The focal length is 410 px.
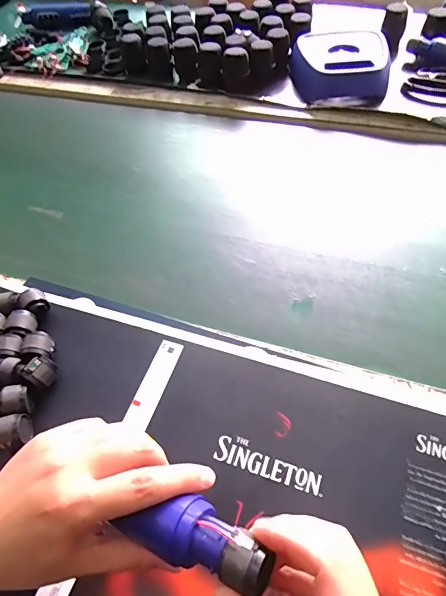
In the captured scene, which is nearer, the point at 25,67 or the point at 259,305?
the point at 259,305

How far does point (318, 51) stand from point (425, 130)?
0.782 feet

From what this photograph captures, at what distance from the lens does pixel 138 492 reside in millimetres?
237

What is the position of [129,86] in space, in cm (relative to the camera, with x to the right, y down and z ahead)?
(-17.5, -39.4, 75.9)

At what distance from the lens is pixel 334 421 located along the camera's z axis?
365 mm

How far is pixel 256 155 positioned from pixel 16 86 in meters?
0.50

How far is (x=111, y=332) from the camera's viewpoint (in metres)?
0.45

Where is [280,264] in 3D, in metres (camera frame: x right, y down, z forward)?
(0.068, -0.040, 0.485)

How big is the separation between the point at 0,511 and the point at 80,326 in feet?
0.76

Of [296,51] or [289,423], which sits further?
[296,51]

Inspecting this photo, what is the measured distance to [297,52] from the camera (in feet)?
2.33

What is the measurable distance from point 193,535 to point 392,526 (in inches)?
6.80

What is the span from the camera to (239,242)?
50.7cm

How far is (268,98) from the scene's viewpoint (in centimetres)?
68.8

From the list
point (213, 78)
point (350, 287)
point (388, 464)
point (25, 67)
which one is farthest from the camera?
point (25, 67)

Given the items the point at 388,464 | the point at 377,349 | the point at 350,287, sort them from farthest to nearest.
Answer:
the point at 350,287 → the point at 377,349 → the point at 388,464

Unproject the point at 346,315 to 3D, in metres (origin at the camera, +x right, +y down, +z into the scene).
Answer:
(0.133, 0.019, 0.438)

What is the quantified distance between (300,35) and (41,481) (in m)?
0.80

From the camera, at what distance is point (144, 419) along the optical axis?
0.38m

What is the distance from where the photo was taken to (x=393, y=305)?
1.431 ft

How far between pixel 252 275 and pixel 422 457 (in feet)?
0.81

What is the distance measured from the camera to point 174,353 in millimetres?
417

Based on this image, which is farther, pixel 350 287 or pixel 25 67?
pixel 25 67
